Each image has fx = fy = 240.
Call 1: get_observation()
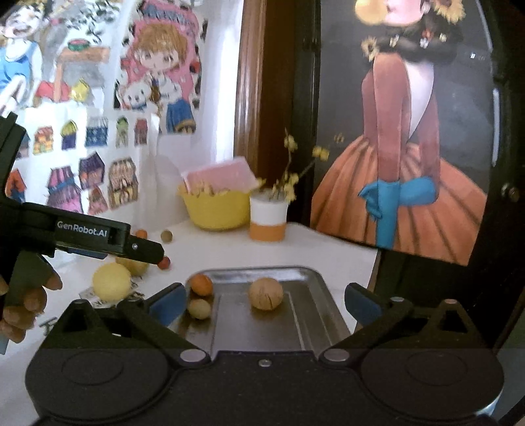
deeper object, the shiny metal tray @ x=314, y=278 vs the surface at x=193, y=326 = The shiny metal tray @ x=314, y=278
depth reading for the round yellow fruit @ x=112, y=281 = 291 millimeters
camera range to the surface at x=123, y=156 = 437 millimeters
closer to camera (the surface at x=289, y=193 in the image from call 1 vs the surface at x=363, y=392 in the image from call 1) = The surface at x=363, y=392 in the image from call 1
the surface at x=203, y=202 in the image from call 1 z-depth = 513 millimeters
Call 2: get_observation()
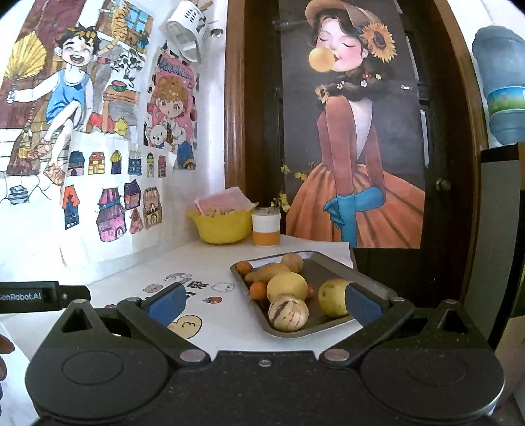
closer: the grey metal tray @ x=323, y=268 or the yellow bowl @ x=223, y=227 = The grey metal tray
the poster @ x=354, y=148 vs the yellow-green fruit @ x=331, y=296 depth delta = 625 millimeters
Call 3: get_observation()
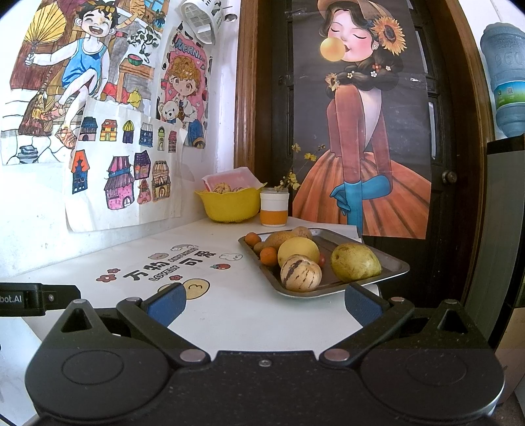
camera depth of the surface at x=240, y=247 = 490 millimeters
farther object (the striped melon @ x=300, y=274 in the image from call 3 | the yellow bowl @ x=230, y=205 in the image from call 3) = The yellow bowl
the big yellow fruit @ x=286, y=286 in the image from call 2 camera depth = 324 millimeters
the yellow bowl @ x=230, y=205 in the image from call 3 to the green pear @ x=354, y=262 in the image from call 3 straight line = 462 millimeters
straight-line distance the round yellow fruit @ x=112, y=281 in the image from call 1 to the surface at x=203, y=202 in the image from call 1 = 271 millimeters
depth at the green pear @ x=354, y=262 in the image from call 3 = 279 millimeters
